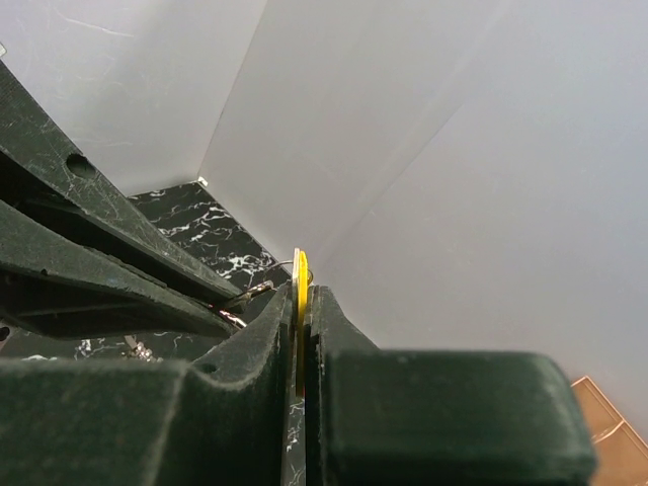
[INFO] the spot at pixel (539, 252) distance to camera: 67.8 centimetres
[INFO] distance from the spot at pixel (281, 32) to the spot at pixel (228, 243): 44.3 centimetres
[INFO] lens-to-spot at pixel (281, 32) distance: 77.9 centimetres
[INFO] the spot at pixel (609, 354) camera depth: 66.4 centimetres
